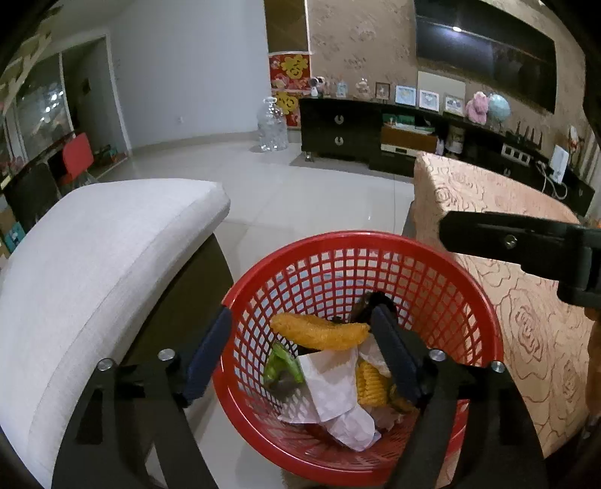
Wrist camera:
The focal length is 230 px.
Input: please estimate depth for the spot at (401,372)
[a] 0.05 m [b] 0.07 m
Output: [b] 0.07 m
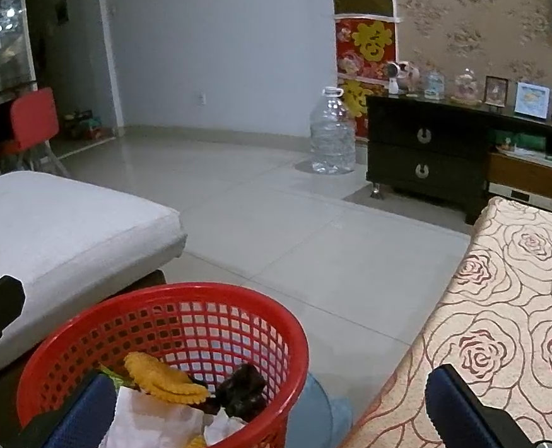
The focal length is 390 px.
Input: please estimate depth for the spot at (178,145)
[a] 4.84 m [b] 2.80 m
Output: [b] 2.80 m
